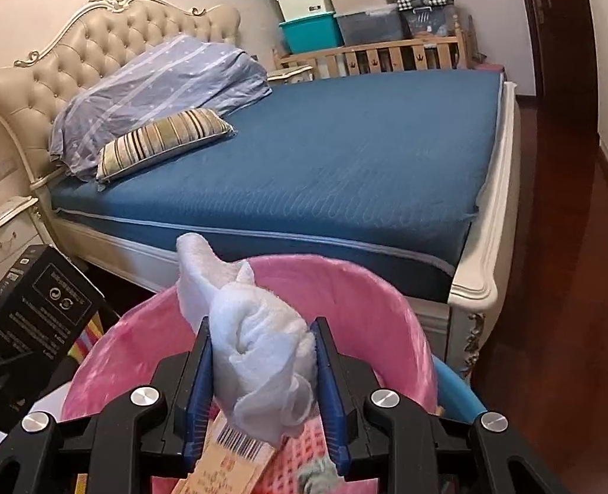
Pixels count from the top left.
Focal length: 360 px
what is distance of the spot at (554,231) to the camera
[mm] 1360
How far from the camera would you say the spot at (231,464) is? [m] 0.209
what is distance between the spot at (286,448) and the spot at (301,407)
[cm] 17.0
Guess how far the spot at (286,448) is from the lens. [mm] 238
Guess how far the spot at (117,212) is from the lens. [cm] 116.0
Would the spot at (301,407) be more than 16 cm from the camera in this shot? Nope.
